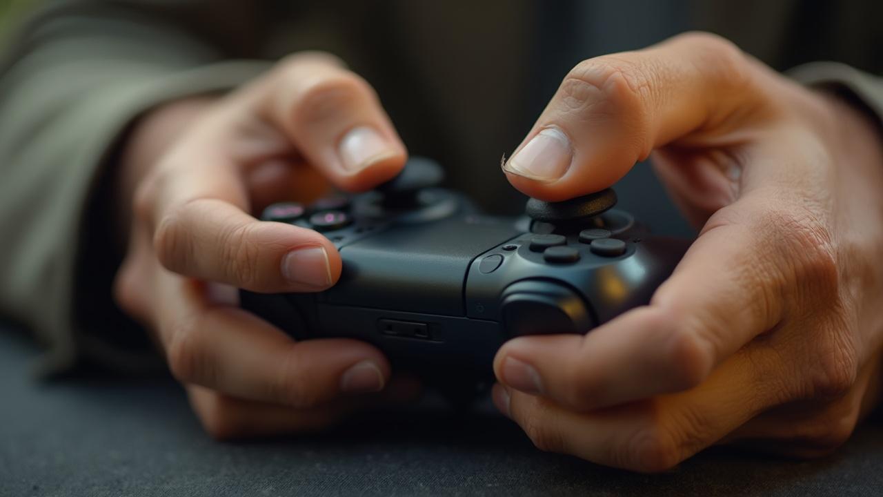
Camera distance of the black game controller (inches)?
11.9
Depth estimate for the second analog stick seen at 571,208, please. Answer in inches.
12.1
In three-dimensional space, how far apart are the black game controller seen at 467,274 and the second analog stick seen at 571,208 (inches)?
1.3
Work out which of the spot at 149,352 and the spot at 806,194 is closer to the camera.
spot at 806,194
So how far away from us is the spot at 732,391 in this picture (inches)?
11.6
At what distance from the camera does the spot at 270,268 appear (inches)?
12.6
